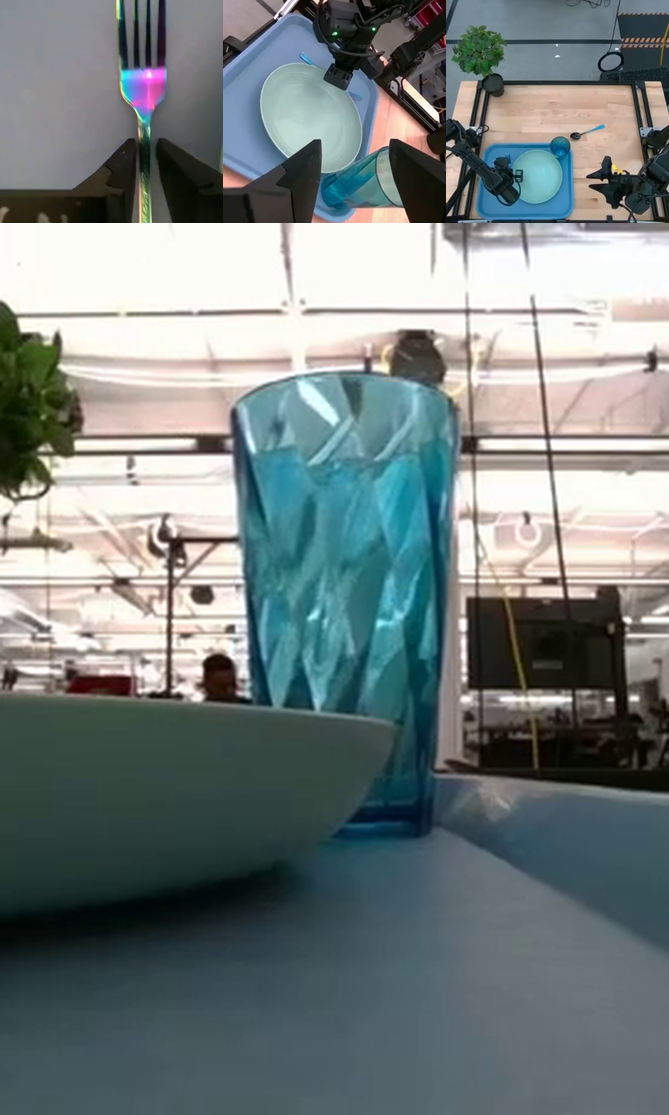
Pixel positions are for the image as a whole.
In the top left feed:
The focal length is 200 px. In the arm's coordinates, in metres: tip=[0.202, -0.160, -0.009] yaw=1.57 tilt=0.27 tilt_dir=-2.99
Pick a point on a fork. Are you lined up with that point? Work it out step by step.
Fork: at (142, 93)
Where the gripper would land: (144, 148)
Error right in the image ≈ -0.002 m
Error up in the image ≈ 0.030 m
Image right, in the arm's axes = (cos(yaw), sin(yaw)) = (cos(1.57), sin(1.57)) = (0.001, 1.000)
Image up, in the arm's axes = (-sin(yaw), cos(yaw)) = (-1.000, 0.001)
Move = error right · image right + error up · image up = -0.002 · (0.001, 1.000) + 0.030 · (-1.000, 0.001) = (-0.030, -0.002) m
Target = tip + move = (0.202, -0.160) + (-0.030, -0.002) = (0.172, -0.162) m
Length of the move = √((-0.030)² + (-0.002)²) = 0.030 m
Lined up (within 0.02 m)? 0.030 ≥ 0.02, so no
